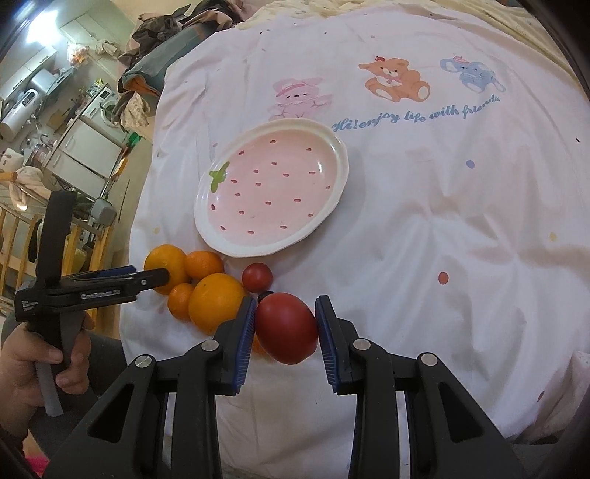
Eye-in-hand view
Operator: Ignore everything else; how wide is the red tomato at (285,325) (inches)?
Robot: 1.2 inches
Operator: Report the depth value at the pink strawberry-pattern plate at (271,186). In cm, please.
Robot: 27.9 centimeters
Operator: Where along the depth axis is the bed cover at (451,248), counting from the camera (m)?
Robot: 0.162 meters
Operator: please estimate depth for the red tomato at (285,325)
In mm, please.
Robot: 101 millimeters
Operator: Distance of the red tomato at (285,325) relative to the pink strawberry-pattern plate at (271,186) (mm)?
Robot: 210 millimeters
